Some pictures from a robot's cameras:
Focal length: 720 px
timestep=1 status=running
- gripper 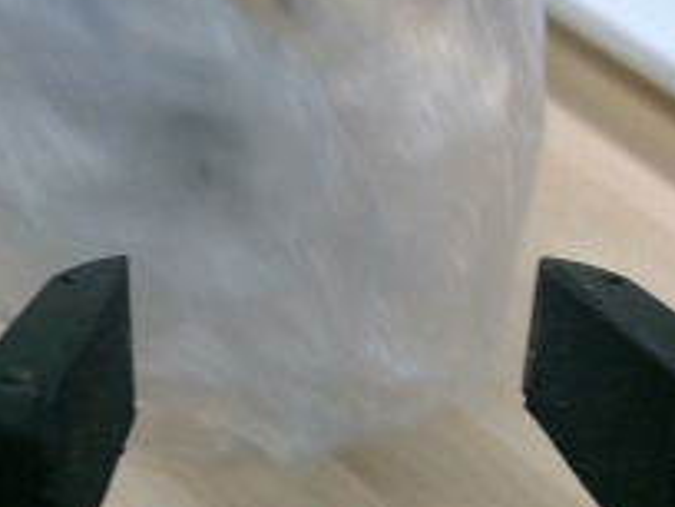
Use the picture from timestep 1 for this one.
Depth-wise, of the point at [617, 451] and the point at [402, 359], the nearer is the point at [617, 451].
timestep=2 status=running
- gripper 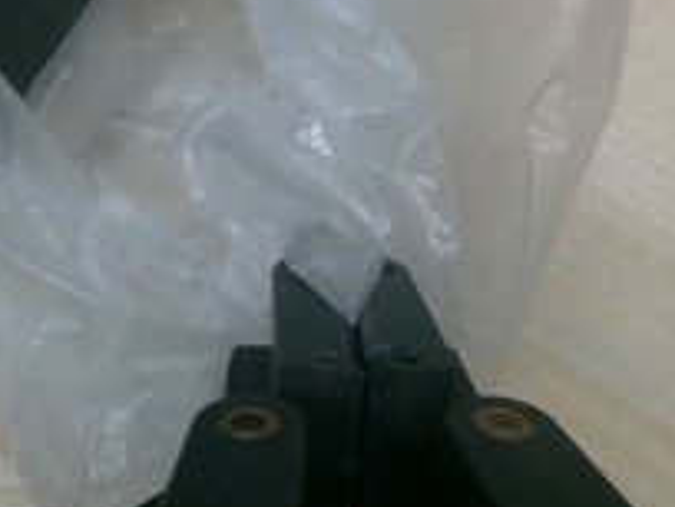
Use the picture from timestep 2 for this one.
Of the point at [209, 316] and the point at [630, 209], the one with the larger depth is the point at [630, 209].
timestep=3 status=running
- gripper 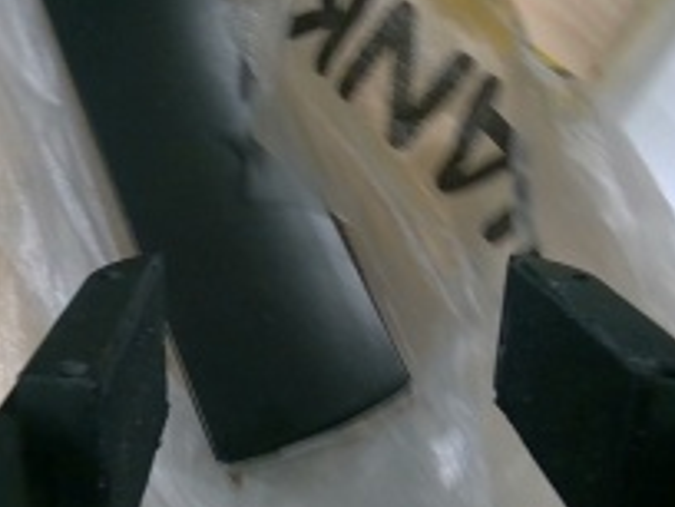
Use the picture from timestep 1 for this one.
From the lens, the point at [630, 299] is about 0.090 m away.
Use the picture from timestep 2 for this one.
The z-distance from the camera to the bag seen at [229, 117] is 0.106 m.
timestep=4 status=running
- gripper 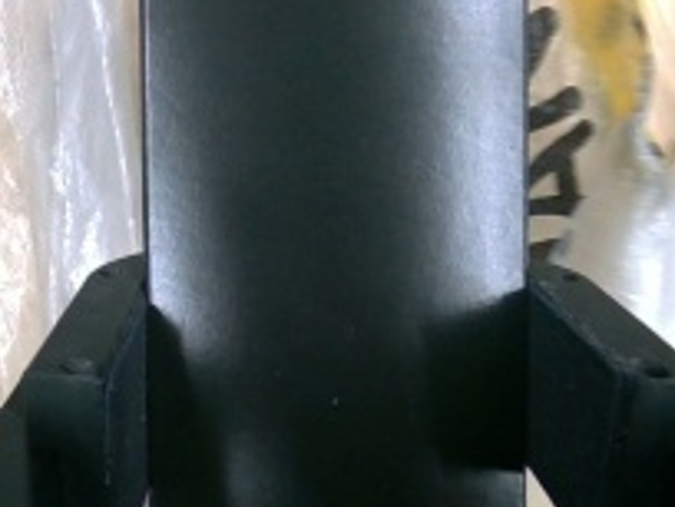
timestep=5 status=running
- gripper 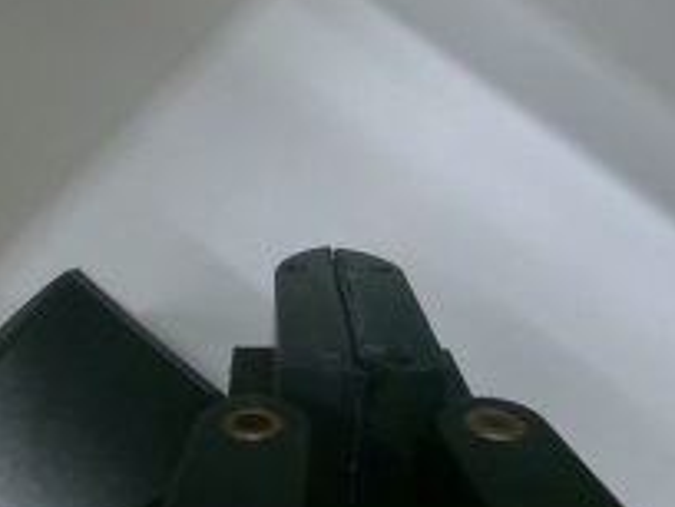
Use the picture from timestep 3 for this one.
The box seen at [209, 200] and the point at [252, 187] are 0.012 m apart.
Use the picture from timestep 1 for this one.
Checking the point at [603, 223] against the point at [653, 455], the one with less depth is the point at [653, 455].
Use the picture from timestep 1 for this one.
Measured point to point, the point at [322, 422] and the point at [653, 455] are 0.129 m apart.
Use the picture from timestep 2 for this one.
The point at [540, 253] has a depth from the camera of 0.114 m.
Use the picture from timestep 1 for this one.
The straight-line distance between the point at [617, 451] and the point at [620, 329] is 0.014 m.
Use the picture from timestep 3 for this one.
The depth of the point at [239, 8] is 0.206 m.
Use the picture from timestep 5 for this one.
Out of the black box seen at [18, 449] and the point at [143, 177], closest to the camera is the black box seen at [18, 449].
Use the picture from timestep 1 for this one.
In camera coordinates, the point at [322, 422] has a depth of 0.198 m.
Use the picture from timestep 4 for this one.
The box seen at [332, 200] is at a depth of 0.093 m.
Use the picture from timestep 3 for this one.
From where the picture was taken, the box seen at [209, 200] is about 0.195 m away.
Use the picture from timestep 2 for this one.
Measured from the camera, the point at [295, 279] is 0.096 m away.
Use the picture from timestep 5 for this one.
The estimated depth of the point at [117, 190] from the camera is 0.163 m.
